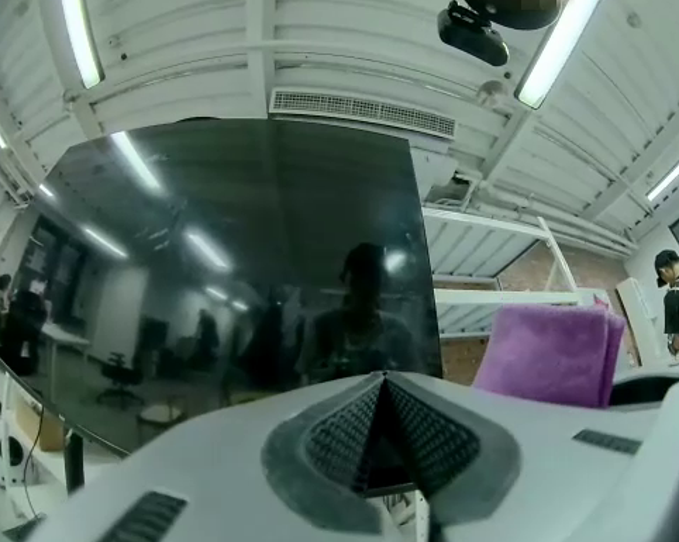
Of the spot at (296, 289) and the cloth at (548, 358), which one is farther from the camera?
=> the spot at (296, 289)
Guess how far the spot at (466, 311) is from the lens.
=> approx. 914 millimeters
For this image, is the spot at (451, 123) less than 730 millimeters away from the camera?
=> no
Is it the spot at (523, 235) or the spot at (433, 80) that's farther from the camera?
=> the spot at (433, 80)
